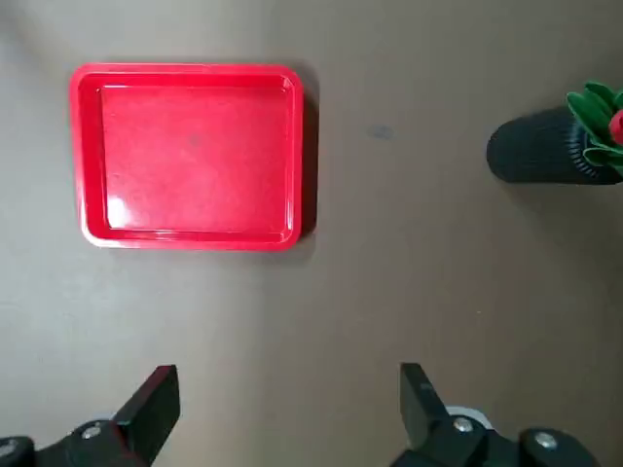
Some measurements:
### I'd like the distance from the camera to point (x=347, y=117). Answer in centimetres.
roughly 56.0cm

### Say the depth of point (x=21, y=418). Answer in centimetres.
roughly 64.0cm

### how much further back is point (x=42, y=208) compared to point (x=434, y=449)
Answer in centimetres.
roughly 50.1cm

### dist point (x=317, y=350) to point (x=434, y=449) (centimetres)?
roughly 55.0cm

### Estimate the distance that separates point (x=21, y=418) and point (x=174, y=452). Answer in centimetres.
roughly 26.5cm

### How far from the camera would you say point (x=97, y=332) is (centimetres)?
roughly 61.5cm

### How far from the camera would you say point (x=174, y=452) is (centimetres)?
roughly 64.7cm

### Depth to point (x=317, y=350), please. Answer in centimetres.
roughly 61.6cm

